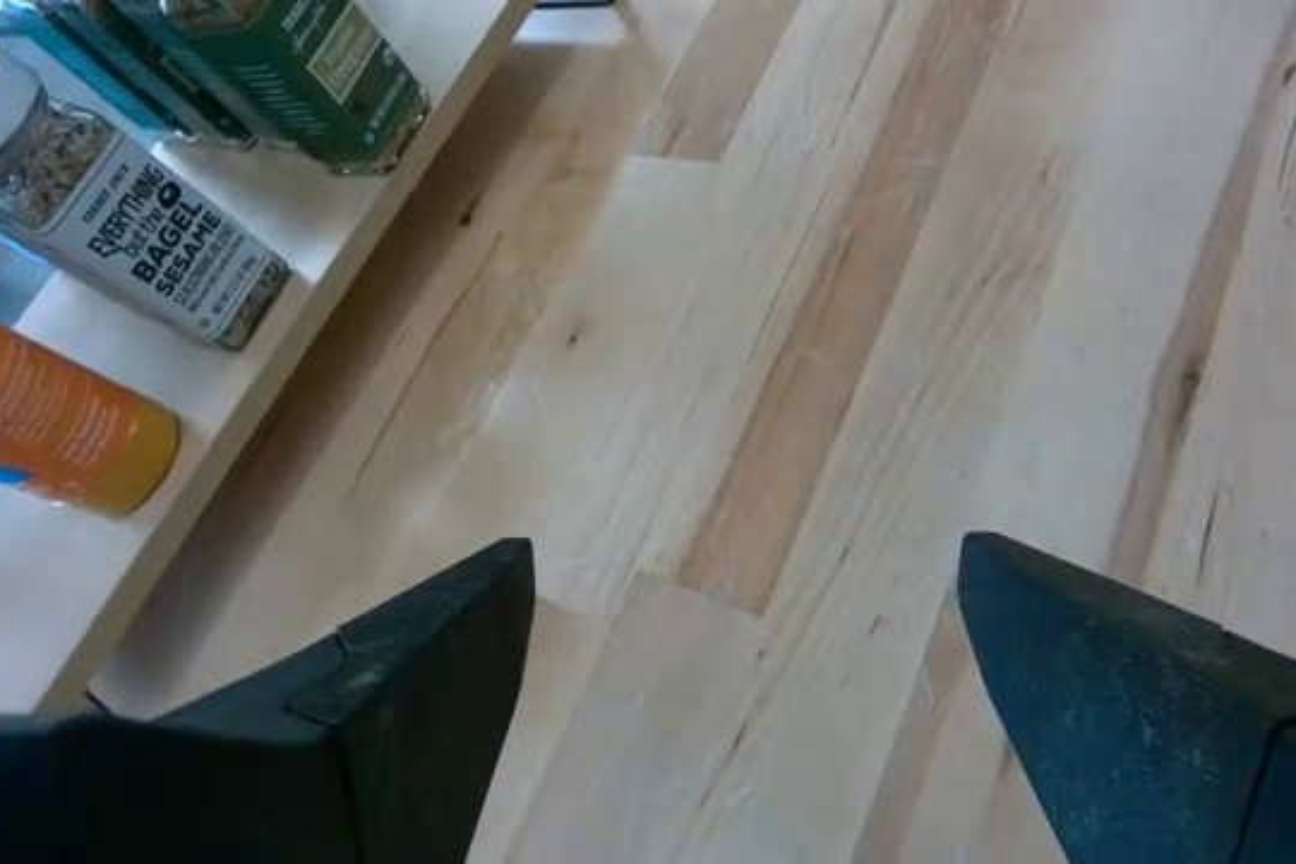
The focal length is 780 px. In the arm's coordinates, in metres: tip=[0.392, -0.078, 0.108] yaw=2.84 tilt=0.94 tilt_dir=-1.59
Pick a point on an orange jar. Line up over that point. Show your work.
Orange jar: at (27, 416)
Where the gripper would land: (863, 720)
Gap right in the image ~ -0.235 m
Gap up in the image ~ 0.090 m
Image right, in the arm's axes = (cos(yaw), sin(yaw)) = (cos(2.84), sin(2.84)) = (-0.955, 0.297)
Image up, in the arm's axes = (-sin(yaw), cos(yaw)) = (-0.297, -0.955)
Move = gap right * image right + gap up * image up = -0.235 * (-0.955, 0.297) + 0.090 * (-0.297, -0.955) = (0.198, -0.156) m
Goal = tip + move = (0.392, -0.078) + (0.198, -0.156) = (0.590, -0.234) m
Length of the move = sqrt(0.198**2 + (-0.156)**2) = 0.252 m
Lined up to begin with (within 0.02 m)? 0.252 >= 0.02, so no
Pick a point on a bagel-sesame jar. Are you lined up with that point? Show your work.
Bagel-sesame jar: at (123, 212)
Where the gripper would land: (863, 720)
Gap right in the image ~ -0.205 m
Gap up in the image ~ 0.154 m
Image right, in the arm's axes = (cos(yaw), sin(yaw)) = (cos(2.84), sin(2.84)) = (-0.955, 0.297)
Image up, in the arm's axes = (-sin(yaw), cos(yaw)) = (-0.297, -0.955)
Move = gap right * image right + gap up * image up = -0.205 * (-0.955, 0.297) + 0.154 * (-0.297, -0.955) = (0.150, -0.208) m
Goal = tip + move = (0.392, -0.078) + (0.150, -0.208) = (0.542, -0.286) m
Length of the move = sqrt(0.150**2 + (-0.208)**2) = 0.256 m
Lined up (within 0.02 m)? 0.256 >= 0.02, so no
